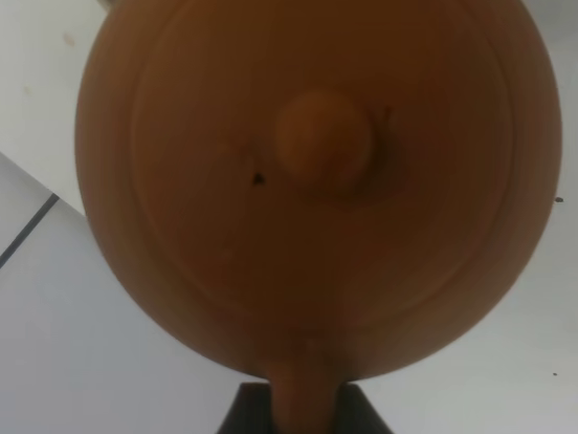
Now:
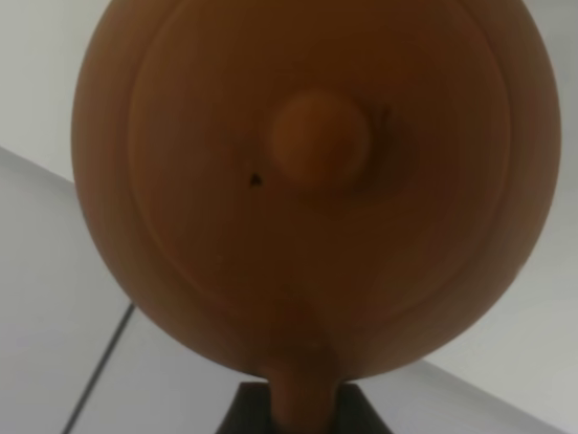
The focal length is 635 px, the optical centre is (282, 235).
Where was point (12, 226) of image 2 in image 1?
out of view
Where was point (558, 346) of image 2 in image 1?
[413, 384]
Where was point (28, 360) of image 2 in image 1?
out of view
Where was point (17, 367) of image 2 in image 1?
out of view
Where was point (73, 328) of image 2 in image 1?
out of view
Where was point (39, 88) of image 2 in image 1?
out of view
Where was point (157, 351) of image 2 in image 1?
[10, 322]
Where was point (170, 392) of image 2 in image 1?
[15, 368]
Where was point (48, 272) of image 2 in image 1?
out of view
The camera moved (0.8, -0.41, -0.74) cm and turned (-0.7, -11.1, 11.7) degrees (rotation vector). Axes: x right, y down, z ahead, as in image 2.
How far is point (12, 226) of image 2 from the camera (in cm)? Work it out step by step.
Match in image 1: out of view, so can't triangulate
Depth by eye ≈ 35.8 cm
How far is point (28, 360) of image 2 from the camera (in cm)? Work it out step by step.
Match in image 1: out of view, so can't triangulate
Depth by eye ≈ 36.4 cm
